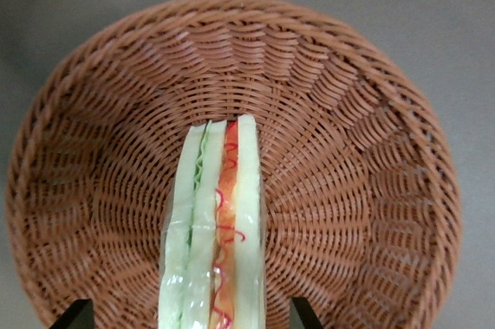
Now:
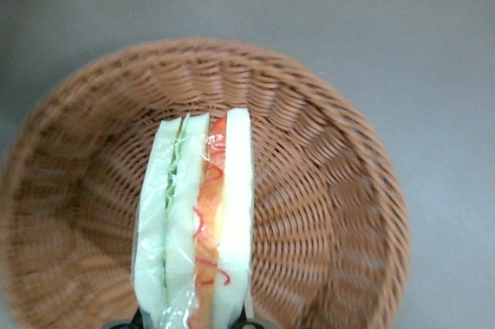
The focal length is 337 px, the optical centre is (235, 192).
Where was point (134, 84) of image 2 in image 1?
[168, 46]
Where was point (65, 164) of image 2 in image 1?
[87, 131]
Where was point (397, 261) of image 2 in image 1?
[445, 261]
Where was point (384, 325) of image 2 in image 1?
[421, 328]
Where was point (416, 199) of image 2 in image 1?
[464, 195]
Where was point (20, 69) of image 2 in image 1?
[42, 24]
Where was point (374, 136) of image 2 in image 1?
[433, 119]
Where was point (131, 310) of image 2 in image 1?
[146, 291]
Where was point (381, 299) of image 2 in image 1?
[422, 302]
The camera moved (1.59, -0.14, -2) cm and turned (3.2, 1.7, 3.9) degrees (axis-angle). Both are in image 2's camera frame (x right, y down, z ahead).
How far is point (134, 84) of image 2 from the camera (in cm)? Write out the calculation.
In image 1: (168, 46)
Lens distortion: small
Without the rotation = (168, 46) rotated by (-3.2, -1.7, -3.9) degrees = (150, 72)
Disparity in x = 150 - 134 = 16 px
Pixels from centre = 150 - 235 = -85 px
Depth = (focal length * move right - pixels from centre * move ahead) / disparity = (337 * 1.59 - (-85) * (-2)) / 16 = (535.83 - 170) / 16 = 365.83 / 16 = 22.9 cm
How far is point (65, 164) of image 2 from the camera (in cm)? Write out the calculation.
In image 1: (87, 131)
Lens distortion: small
Without the rotation = (87, 131) rotated by (-3.2, -1.7, -3.9) degrees = (73, 160)
Disparity in x = 73 - 65 = 8 px, too small to triangulate
Estimated depth: about 25.3 cm
